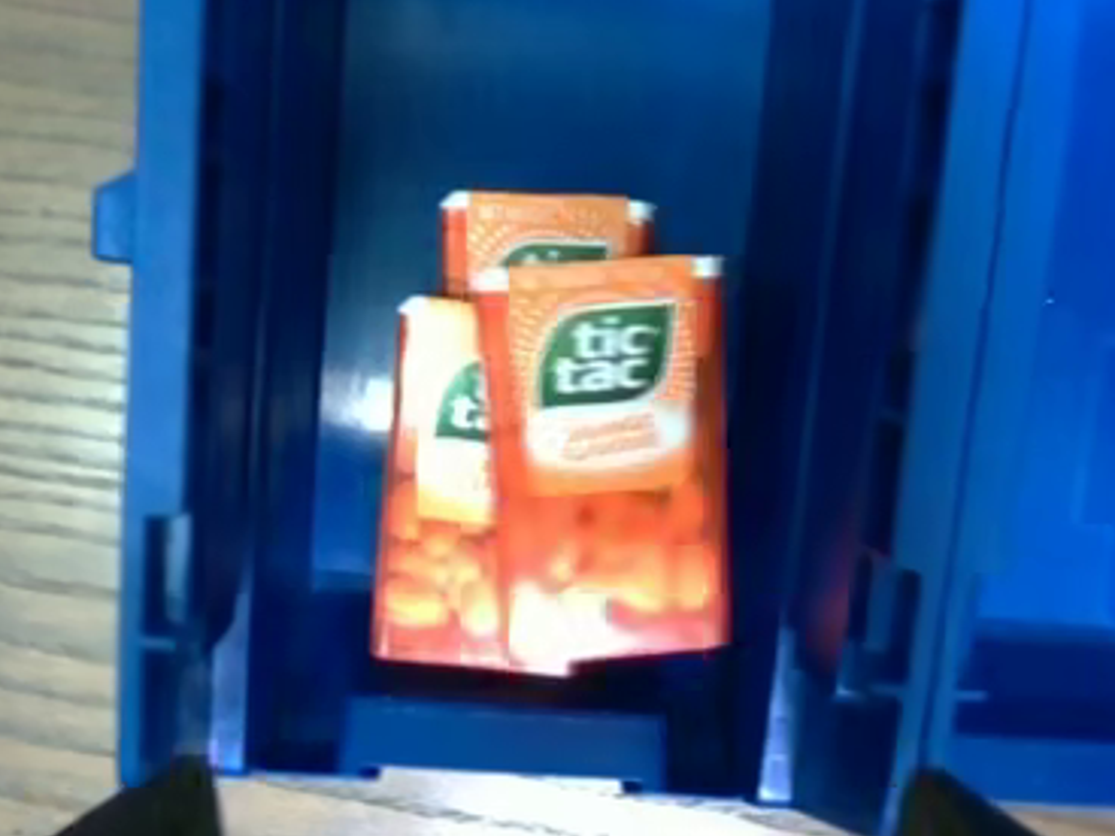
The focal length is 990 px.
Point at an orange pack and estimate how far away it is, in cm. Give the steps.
Position in the image: (601, 328)
Endpoints: (595, 264), (625, 654)
Size in pixels = sqrt((625 - 595)^2 + (654 - 264)^2) = 391 px
Real size: about 6.5 cm
Distance = focal length * real size / size in pixels = 990 * 6.5 / 391 = 16.5 cm
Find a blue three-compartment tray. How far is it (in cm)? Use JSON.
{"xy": [1086, 162], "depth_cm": 19.6}
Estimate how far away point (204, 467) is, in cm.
11.7
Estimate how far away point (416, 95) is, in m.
0.19
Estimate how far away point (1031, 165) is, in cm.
11.3
